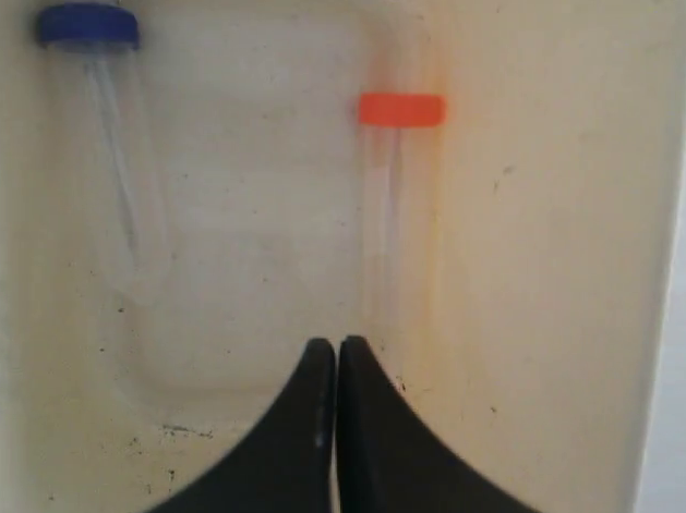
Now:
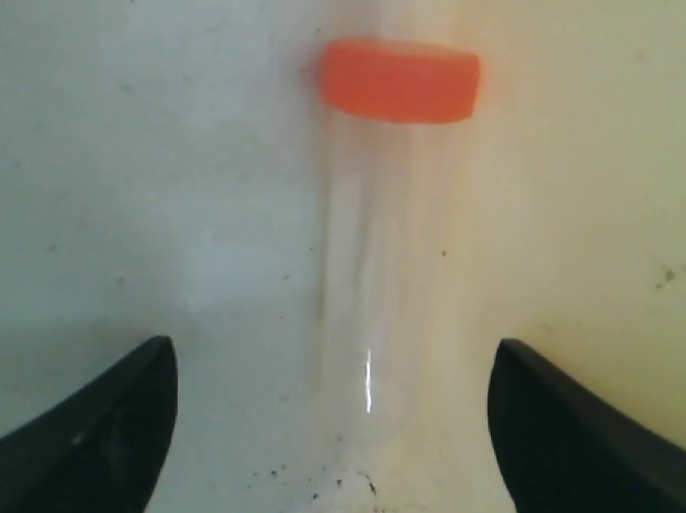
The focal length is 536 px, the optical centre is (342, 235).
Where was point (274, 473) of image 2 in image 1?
hidden
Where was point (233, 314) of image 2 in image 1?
[311, 240]
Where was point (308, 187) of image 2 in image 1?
[354, 170]
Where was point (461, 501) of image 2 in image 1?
[447, 378]
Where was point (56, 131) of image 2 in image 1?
[233, 134]
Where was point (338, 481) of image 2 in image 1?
hidden
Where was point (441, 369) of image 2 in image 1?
[436, 290]
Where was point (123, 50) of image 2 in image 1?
[265, 98]
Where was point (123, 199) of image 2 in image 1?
[259, 169]
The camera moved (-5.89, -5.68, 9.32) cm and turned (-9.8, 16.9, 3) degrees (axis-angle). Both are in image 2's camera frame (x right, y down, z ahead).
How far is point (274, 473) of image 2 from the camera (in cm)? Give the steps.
Match in image 1: hidden, so can't triangulate
Depth by eye ~ 16.5 cm
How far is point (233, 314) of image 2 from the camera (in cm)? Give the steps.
Match in image 1: (311, 240)
Lens distortion: small
Without the rotation = (311, 240) rotated by (9.8, -16.9, -3) degrees = (141, 150)
Parallax in y = 150 - 314 = -164 px
Pixels from centre = 150 - 235 = -85 px
Depth = (focal length * move down - pixels from centre * move ahead) / parallax = (536 * (-5.68) - (-85) * 9.32) / (-164) = (-3044.48 - (-792.2)) / (-164) = -2252.28 / (-164) = 13.7 cm
